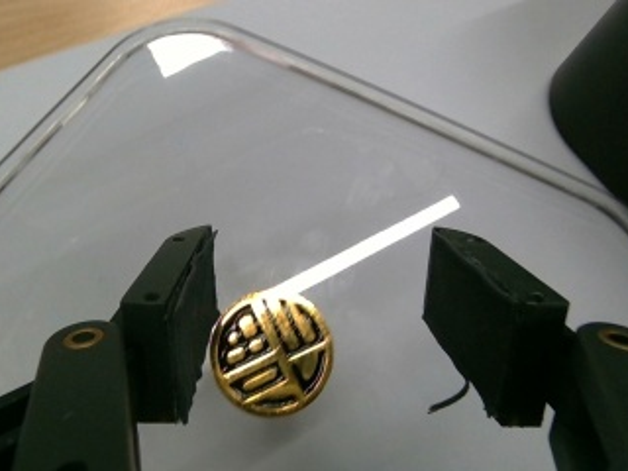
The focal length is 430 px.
Of the round gold-and-black emblem @ (273, 356) and the lid @ (311, 148), the lower depth value goes to the round gold-and-black emblem.
In camera coordinates, the spot at (536, 173) has a depth of 19cm.
The spot at (483, 267) and the lid @ (311, 148) are 11cm apart.
Checking the spot at (464, 163) against the spot at (454, 273), the farther from the camera turns out to be the spot at (464, 163).
